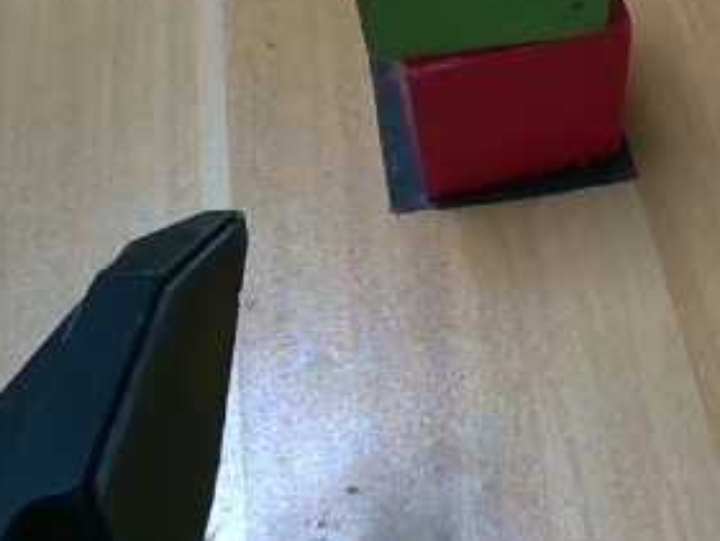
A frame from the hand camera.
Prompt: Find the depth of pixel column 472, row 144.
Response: About 18.4 centimeters

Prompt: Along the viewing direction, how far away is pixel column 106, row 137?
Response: About 21.6 centimeters

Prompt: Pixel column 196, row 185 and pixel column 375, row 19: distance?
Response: About 6.6 centimeters

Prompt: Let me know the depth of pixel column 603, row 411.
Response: About 17.3 centimeters

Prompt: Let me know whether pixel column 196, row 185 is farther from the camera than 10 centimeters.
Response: Yes

